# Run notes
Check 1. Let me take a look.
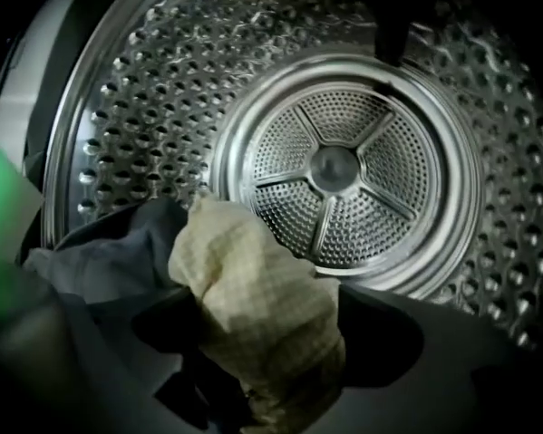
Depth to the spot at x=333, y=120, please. around 0.231 metres
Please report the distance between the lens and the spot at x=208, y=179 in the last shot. around 0.322 metres
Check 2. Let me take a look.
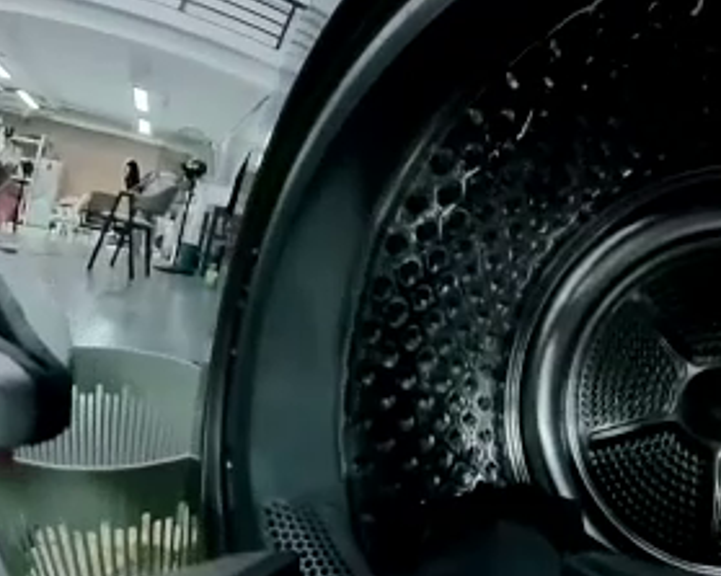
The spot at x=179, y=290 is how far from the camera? around 3.004 metres
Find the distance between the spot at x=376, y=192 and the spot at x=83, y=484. around 0.338 metres
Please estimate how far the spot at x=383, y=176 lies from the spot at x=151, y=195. around 3.298 metres
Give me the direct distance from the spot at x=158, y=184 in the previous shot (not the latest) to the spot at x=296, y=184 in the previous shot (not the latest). around 0.284 metres
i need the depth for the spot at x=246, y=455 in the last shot around 0.244 metres
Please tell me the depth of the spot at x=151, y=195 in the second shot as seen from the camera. around 3.019 metres
